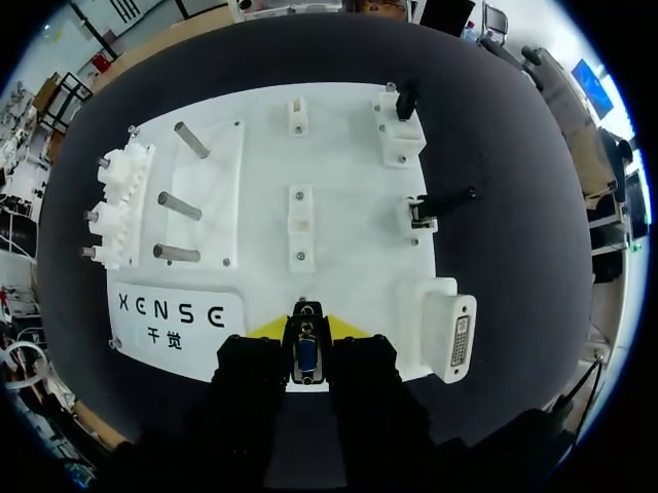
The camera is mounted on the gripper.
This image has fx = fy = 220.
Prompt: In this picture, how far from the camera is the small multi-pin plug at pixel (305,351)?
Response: The small multi-pin plug at pixel (305,351) sits about 8.7 centimeters away.

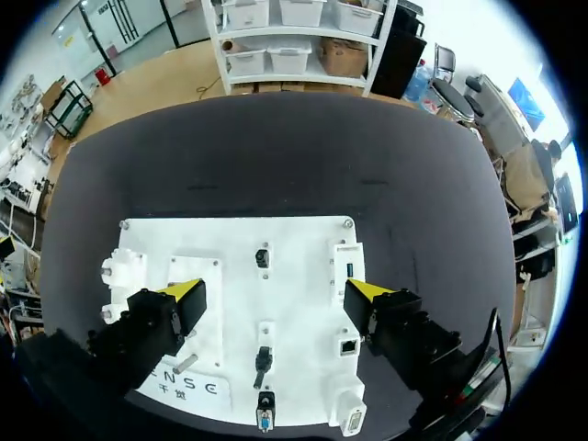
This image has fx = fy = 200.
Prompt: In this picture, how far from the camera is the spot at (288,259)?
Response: The spot at (288,259) sits about 18.7 centimeters away.

